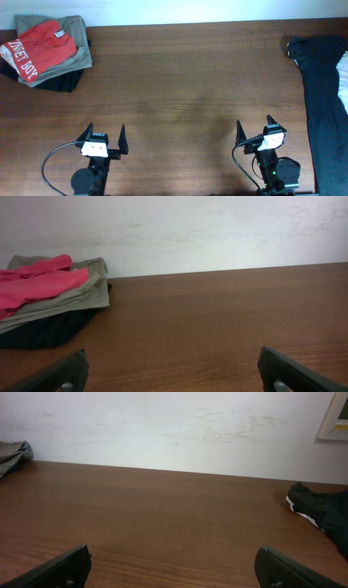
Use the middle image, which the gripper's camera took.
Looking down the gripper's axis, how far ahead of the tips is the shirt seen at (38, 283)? Around 28.9 cm
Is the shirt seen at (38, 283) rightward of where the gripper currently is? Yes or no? No
